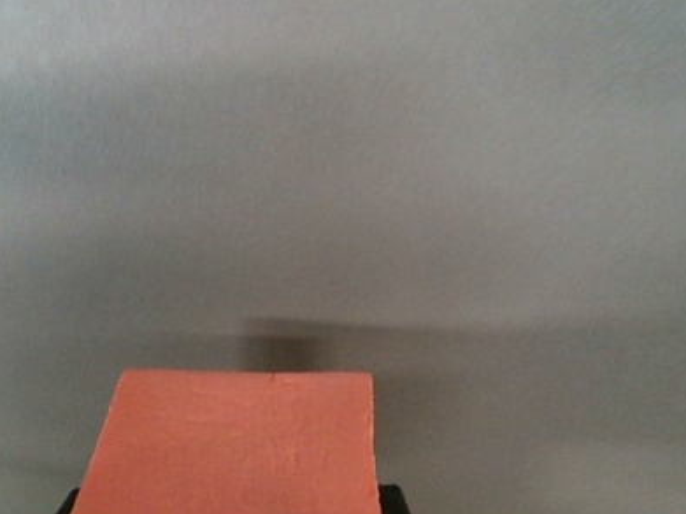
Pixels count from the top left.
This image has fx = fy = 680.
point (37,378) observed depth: 23.4 cm
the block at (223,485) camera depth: 13.4 cm
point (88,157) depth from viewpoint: 20.3 cm
